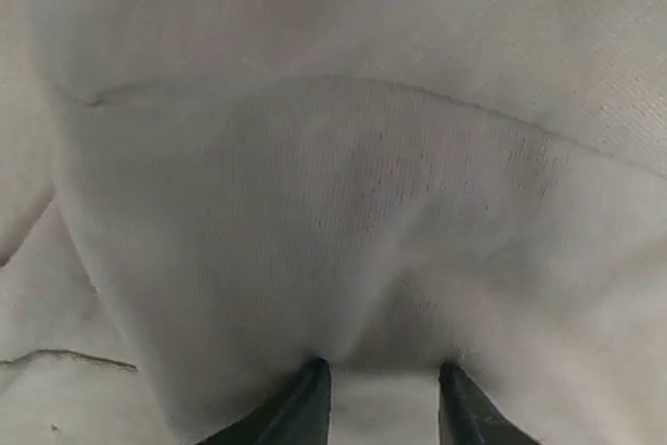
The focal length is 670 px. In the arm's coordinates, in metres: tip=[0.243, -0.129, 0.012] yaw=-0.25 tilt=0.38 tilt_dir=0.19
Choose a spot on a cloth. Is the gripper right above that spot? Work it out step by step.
Cloth: at (604, 147)
Going straight down, the gripper lands at: (379, 374)
Offset right in the image: about 0.044 m
Offset up in the image: about 0.051 m
Image right, in the arm's axes = (cos(yaw), sin(yaw)) = (cos(-0.25), sin(-0.25)) = (0.969, -0.247)
Image up, in the arm's axes = (-sin(yaw), cos(yaw)) = (0.247, 0.969)
Move = offset right * image right + offset up * image up = 0.044 * (0.969, -0.247) + 0.051 * (0.247, 0.969) = (0.055, 0.039) m
Goal = tip + move = (0.243, -0.129) + (0.055, 0.039) = (0.298, -0.090) m
Length of the move = sqrt(0.055^2 + 0.039^2) = 0.067 m
Lined up (within 0.02 m)? 0.067 >= 0.02, so no
